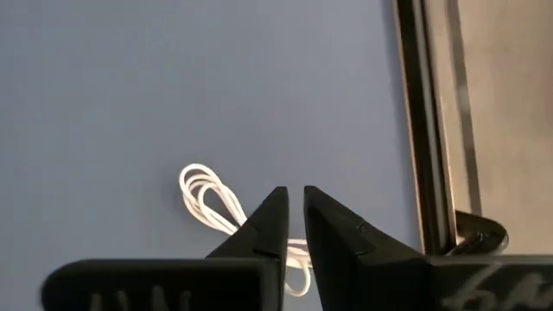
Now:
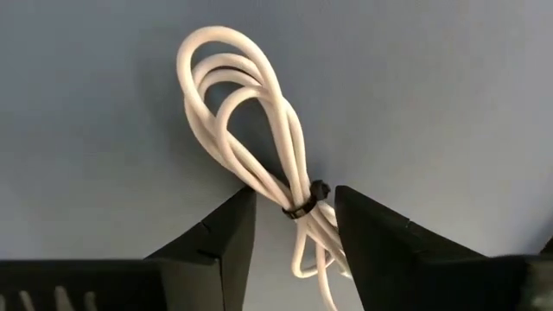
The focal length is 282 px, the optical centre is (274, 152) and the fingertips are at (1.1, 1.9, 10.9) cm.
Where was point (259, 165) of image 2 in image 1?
[222, 217]
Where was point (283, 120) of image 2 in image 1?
[225, 194]
